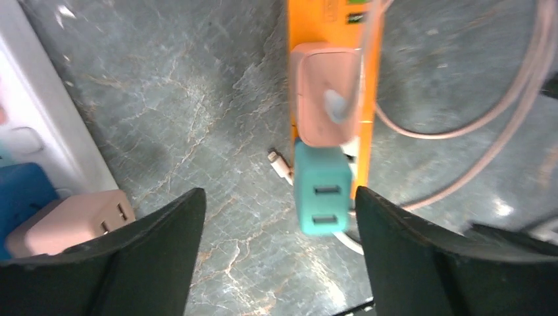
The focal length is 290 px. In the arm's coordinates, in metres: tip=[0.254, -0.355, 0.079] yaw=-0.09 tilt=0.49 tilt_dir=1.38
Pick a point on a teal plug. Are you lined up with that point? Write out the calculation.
Teal plug: at (322, 170)
Where the gripper would land: (275, 150)
Offset right in the image ≈ 0.019 m
Offset up in the image ≈ 0.019 m (as if seen from straight overhead; perspective puts the point's pixel below the landing spot)
Image right, in the arm's axes = (cos(yaw), sin(yaw)) = (cos(-0.09), sin(-0.09)) = (0.996, -0.090)
Image up, in the arm's axes = (-sin(yaw), cos(yaw)) = (0.090, 0.996)
Move = offset right × image right + offset up × image up = 0.019 × (0.996, -0.090) + 0.019 × (0.090, 0.996) = (0.021, 0.017) m
New position = tip + move = (0.254, -0.355) + (0.021, 0.017) = (0.275, -0.338) m
Length of the move = √(0.021² + 0.017²) = 0.027 m
Lined up (within 0.02 m)? 0.027 ≥ 0.02, so no
